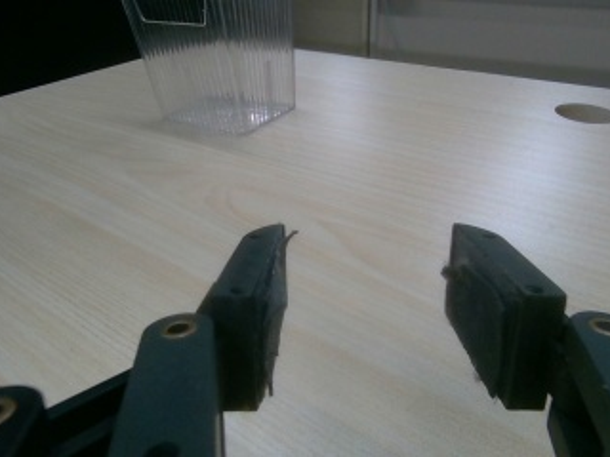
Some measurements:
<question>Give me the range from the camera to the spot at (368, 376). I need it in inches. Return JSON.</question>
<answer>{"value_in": 6.2}</answer>
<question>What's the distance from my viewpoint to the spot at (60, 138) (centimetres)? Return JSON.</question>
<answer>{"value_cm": 37.1}</answer>
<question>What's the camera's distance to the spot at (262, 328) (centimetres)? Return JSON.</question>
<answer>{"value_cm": 7.4}</answer>
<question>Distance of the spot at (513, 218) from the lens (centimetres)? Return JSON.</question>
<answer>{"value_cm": 23.1}</answer>
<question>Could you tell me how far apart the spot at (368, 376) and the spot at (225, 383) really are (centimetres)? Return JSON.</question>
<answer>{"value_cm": 9.7}</answer>
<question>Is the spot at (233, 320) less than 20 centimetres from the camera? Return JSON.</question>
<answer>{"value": true}</answer>
